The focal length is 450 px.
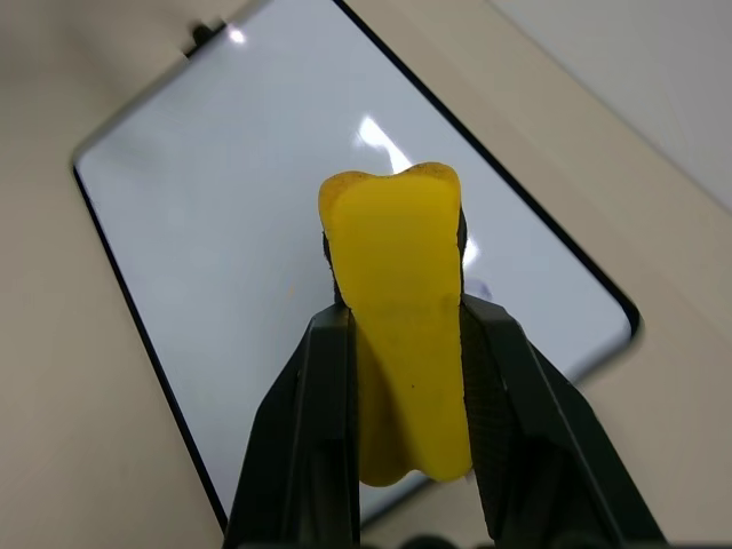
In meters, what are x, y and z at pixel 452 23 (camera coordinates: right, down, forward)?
(0.056, -0.152, 0.271)

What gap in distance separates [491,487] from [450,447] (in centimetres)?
1.5

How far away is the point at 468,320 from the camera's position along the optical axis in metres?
0.089

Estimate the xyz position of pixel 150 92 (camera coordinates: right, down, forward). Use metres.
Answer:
(-0.135, -0.118, 0.289)

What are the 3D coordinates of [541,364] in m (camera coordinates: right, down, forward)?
(0.029, 0.015, 0.073)

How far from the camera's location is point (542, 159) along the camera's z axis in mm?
235

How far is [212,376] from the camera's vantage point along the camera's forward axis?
23.3 cm

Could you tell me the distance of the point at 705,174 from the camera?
22.5cm

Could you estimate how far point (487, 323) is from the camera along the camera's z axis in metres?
0.082

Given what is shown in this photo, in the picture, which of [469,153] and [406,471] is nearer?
[406,471]

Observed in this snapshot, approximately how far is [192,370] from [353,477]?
0.192m

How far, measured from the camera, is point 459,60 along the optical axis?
26.1 centimetres

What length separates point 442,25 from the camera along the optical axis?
10.63 inches

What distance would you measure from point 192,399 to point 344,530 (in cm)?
18.7

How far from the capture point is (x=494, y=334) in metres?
0.079

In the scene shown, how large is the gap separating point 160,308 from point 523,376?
0.226 m

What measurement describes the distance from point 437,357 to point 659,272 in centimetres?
17.1

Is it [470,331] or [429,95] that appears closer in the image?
[470,331]

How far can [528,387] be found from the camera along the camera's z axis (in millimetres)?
68

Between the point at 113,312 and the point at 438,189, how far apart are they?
223 millimetres

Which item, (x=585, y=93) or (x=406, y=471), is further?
(x=585, y=93)
